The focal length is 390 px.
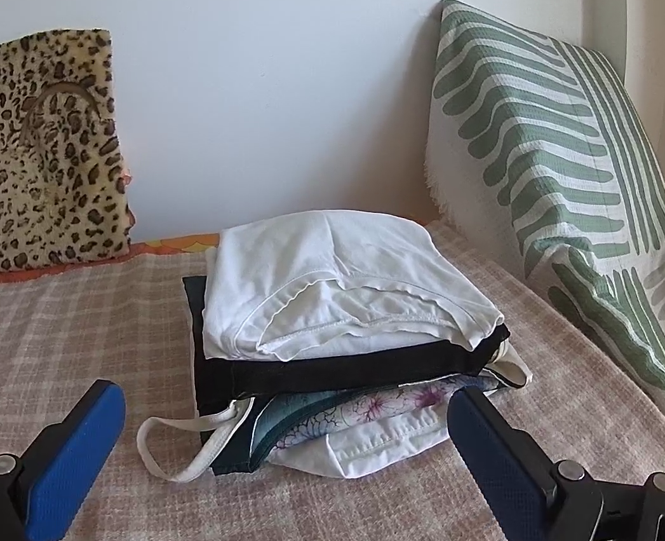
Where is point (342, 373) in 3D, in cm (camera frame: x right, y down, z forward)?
(0.8, 7.2, 26.9)

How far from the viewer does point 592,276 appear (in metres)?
0.43

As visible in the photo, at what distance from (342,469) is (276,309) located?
4.79 inches

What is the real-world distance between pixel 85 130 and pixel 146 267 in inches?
8.54

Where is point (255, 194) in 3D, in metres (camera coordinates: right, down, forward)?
(-0.131, -0.130, 0.651)

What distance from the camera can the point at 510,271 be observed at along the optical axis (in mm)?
571

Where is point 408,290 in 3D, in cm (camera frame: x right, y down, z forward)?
(6.0, 1.6, 30.8)

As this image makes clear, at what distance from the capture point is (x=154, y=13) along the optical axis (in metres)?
0.46

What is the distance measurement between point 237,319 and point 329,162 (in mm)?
470

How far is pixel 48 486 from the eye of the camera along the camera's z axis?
54 mm

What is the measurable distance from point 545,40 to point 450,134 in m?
0.36

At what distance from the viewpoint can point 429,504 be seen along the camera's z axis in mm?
225

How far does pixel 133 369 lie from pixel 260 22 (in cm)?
53.1

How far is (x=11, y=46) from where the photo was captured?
35.5 centimetres

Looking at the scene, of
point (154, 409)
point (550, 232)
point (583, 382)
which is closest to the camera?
point (154, 409)

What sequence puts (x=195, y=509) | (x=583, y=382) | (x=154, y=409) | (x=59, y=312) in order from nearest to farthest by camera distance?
(x=195, y=509)
(x=154, y=409)
(x=583, y=382)
(x=59, y=312)

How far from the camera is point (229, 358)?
0.24 metres

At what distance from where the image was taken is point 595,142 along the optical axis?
58.6 cm

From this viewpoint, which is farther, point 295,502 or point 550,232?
point 550,232

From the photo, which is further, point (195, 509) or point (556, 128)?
point (556, 128)

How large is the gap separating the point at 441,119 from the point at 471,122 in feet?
0.19

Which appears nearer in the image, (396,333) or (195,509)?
(195,509)

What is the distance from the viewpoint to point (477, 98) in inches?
22.67
